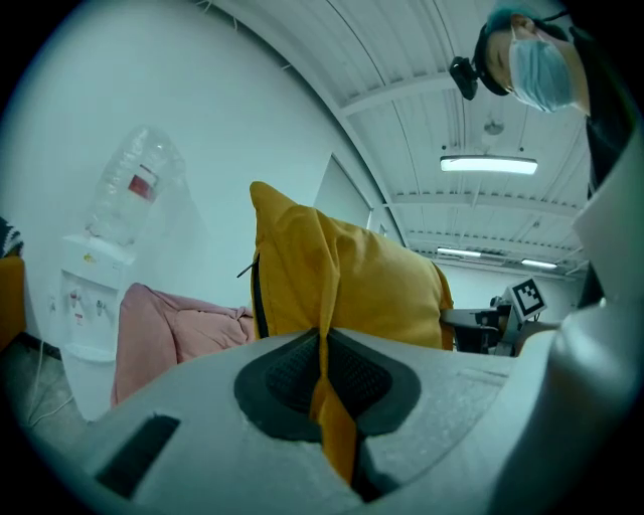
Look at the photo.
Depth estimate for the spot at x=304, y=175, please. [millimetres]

1288 millimetres

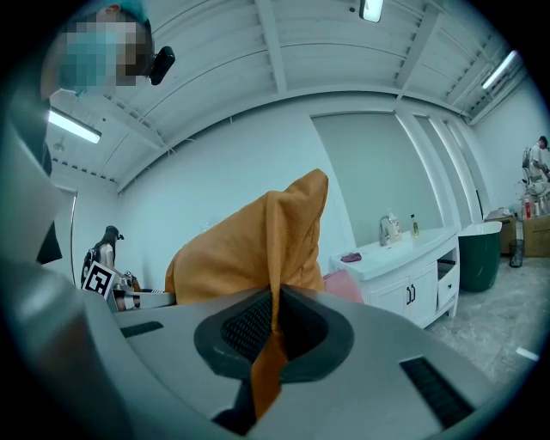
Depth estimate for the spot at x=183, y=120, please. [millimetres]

1317 millimetres

